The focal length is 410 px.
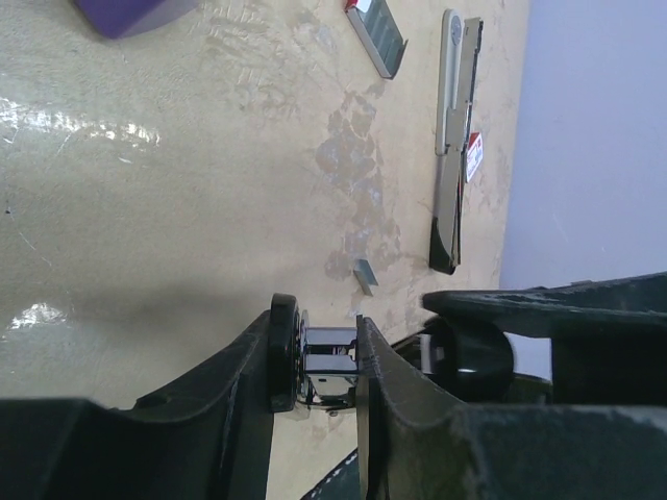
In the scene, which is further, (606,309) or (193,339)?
(193,339)

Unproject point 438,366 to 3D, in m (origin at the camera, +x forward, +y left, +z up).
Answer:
(0.132, -0.032, -0.037)

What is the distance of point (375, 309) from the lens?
38.4cm

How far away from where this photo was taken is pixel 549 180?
2.566ft

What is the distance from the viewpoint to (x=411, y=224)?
0.426m

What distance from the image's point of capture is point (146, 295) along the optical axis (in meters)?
0.189

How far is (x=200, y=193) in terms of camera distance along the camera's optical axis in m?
0.207

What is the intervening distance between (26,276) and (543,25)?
0.911 m

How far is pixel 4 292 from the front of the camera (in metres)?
0.144

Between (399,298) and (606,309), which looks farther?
(399,298)

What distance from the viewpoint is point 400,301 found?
43.1 cm

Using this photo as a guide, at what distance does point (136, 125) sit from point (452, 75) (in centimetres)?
37.0

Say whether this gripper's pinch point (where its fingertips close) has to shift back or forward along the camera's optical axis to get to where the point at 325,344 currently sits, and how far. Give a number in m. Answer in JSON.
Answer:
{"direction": "back", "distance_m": 0.022}

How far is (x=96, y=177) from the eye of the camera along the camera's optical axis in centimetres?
16.4

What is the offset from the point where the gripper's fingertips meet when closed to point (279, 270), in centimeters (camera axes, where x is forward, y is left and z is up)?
(11.6, 3.1, 1.3)

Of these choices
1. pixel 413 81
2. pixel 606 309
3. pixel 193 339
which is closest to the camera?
pixel 606 309

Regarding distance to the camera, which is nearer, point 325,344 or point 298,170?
point 325,344

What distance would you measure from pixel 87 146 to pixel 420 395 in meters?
0.158

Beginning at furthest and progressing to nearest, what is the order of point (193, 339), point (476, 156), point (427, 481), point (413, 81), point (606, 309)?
point (476, 156) > point (413, 81) > point (193, 339) > point (606, 309) > point (427, 481)

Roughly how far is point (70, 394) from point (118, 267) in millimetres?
55

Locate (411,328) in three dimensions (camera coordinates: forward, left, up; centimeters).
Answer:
(46.3, -8.1, -8.6)

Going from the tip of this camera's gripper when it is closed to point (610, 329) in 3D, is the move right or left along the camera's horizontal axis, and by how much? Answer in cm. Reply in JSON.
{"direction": "right", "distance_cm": 9.1}

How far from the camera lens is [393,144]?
37.2 centimetres

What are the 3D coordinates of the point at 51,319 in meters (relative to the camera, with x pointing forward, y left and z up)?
(0.157, 0.113, -0.026)

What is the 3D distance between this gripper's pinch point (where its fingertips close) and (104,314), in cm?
9.7

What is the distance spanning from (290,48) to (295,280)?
14.8 centimetres

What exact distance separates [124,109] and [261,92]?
0.273ft
